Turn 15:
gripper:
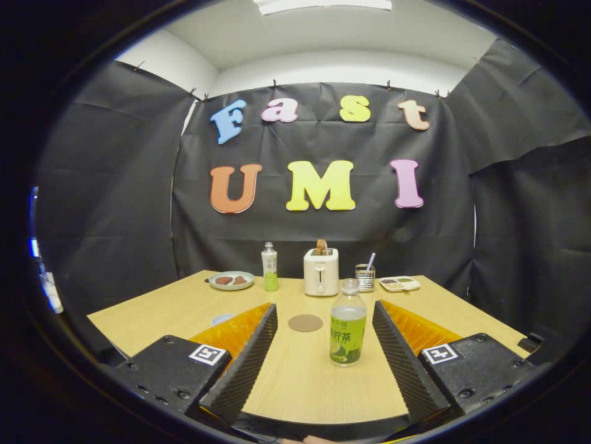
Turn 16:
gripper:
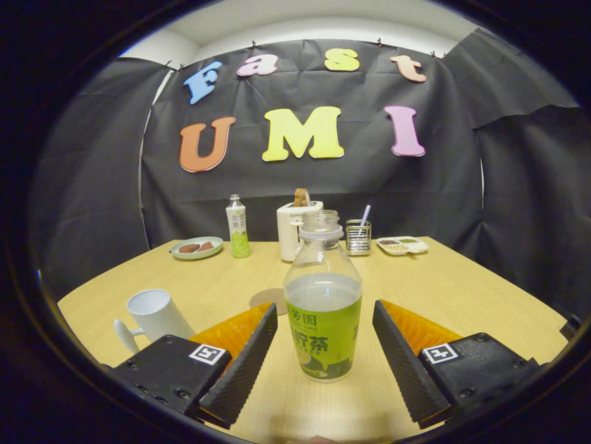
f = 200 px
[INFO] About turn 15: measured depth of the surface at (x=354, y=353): 25.4 centimeters.
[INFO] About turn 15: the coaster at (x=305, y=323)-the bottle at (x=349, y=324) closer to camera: The bottle.
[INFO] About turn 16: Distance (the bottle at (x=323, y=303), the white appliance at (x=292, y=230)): 38.3 centimeters.
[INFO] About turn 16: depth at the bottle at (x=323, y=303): 12.6 centimeters.
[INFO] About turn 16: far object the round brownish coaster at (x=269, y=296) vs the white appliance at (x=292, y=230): The white appliance.
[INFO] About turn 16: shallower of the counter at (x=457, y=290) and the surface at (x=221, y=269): The counter at (x=457, y=290).
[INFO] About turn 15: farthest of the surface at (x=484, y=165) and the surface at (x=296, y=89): The surface at (x=296, y=89).
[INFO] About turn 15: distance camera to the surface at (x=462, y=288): 76.7 centimeters.
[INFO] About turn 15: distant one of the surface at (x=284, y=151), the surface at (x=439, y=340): The surface at (x=284, y=151).
